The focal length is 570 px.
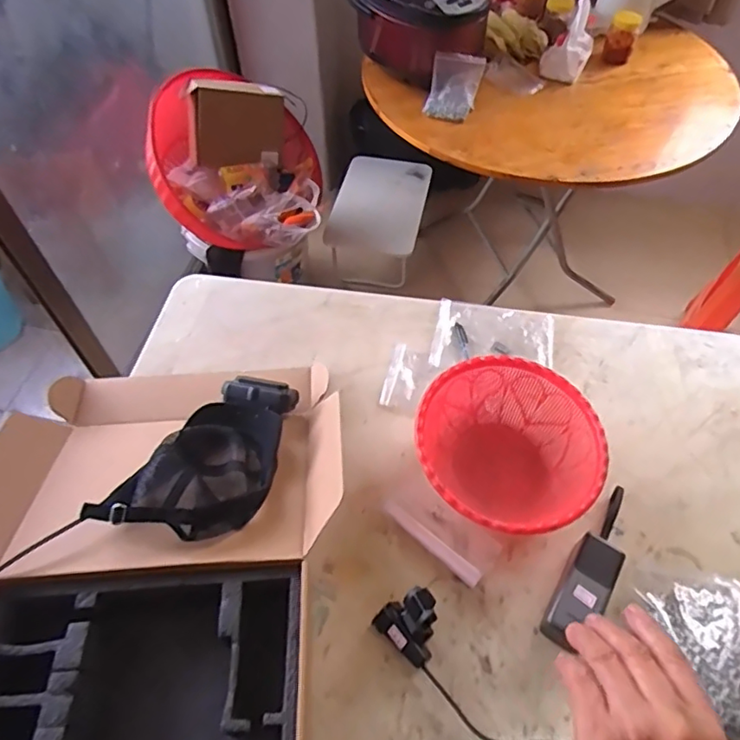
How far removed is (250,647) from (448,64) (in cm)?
122.2

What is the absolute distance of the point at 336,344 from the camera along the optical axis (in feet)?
3.18

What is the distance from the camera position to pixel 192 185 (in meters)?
1.51

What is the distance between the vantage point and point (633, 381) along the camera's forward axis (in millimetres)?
934

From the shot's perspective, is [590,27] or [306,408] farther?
[590,27]

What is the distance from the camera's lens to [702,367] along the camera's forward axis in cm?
94.6

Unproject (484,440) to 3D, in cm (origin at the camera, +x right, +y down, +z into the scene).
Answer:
(17.3, 10.5, 87.2)

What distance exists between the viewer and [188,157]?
1567mm

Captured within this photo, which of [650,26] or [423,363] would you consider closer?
[423,363]

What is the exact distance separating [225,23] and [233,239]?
71.2 cm

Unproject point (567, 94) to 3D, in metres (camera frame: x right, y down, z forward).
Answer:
(0.483, -0.675, 1.343)

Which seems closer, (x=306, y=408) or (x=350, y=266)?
(x=306, y=408)

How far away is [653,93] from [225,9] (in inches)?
48.43

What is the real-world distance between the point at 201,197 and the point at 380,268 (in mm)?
627

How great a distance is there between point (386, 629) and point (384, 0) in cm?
126.0

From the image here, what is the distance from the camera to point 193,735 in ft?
2.13

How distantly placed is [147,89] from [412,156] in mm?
908

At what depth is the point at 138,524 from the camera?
2.340ft

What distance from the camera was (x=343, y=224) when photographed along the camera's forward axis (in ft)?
6.24

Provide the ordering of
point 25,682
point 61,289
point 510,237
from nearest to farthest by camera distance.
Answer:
point 25,682 < point 61,289 < point 510,237

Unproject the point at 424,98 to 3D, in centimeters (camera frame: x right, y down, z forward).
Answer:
(13.1, -65.4, 133.1)

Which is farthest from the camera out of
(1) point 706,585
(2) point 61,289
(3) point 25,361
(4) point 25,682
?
(3) point 25,361

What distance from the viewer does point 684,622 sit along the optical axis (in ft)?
2.33
